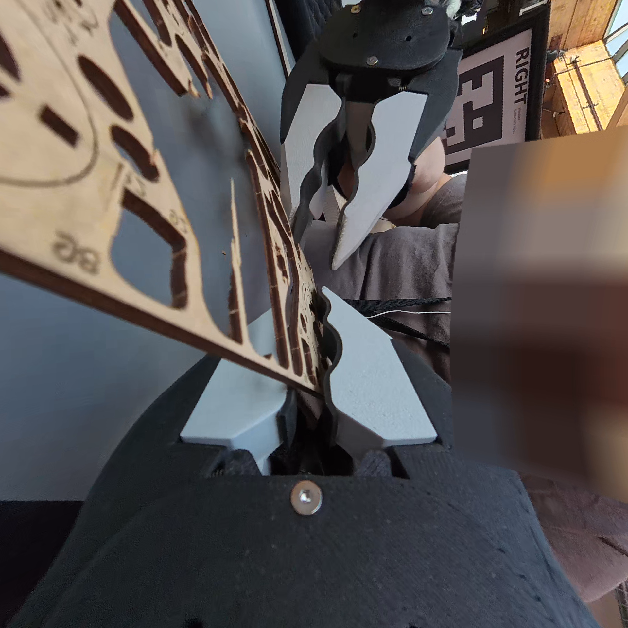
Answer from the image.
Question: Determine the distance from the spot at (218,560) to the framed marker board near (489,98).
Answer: 33.8 in

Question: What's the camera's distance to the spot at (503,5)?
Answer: 179.0 in

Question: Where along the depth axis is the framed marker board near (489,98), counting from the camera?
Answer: 23.2 in

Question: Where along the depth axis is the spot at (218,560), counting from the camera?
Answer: 1.7 in

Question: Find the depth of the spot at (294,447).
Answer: 4.4 in

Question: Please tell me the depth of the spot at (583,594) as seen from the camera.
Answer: 9.2 in

